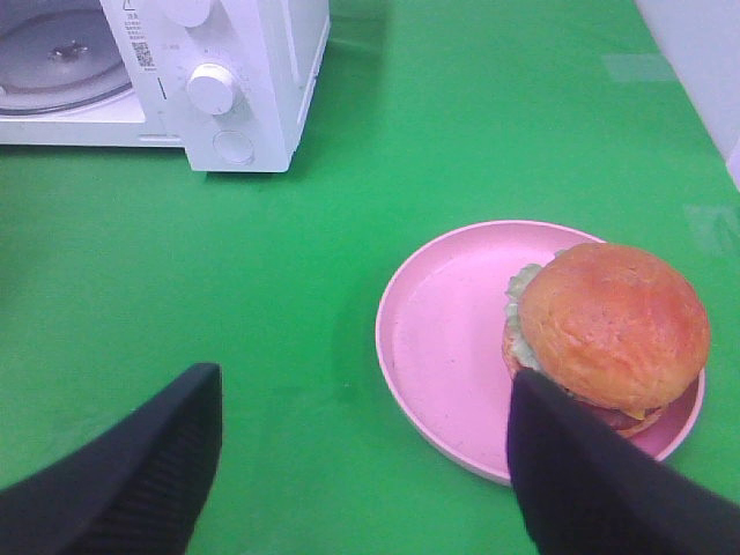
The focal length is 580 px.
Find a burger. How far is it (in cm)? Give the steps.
Pixel: (611, 322)
Edge pixels: (515, 274), (695, 378)
Apparent size = √((695 - 515)² + (378 - 274)²) = 208 px
Actual size ≈ 11.7 cm
Depth = focal length × actual size / apparent size = 580 × 11.7 / 208 = 32.6 cm
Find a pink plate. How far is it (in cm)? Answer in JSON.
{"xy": [445, 335], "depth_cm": 41.3}
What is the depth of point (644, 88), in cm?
61.1
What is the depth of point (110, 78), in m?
0.563
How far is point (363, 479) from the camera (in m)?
0.351
